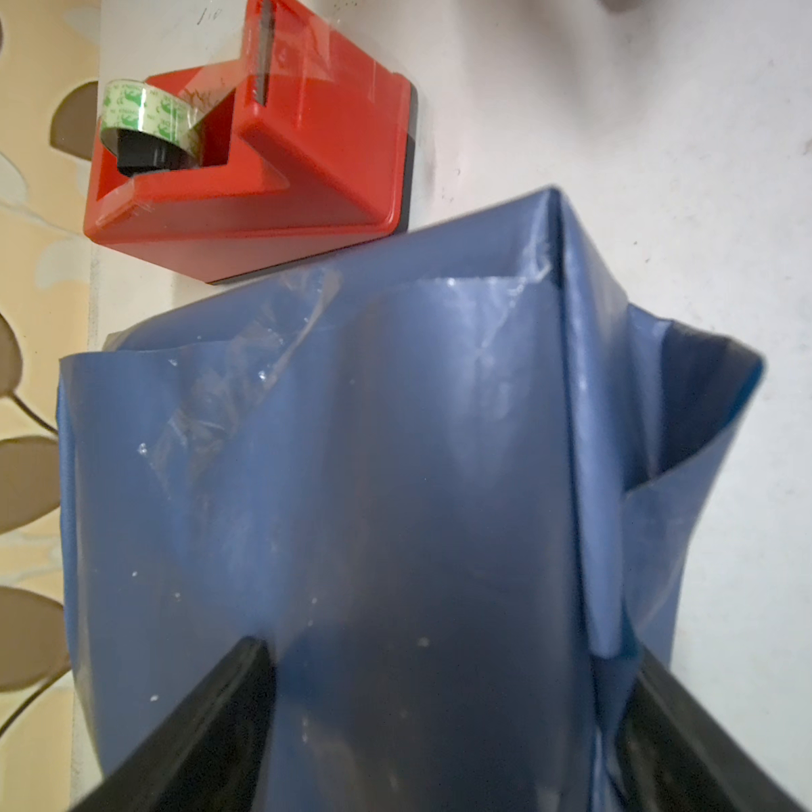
The straight-line distance between the gripper tips and the red tape dispenser near [312, 155] is 15cm.
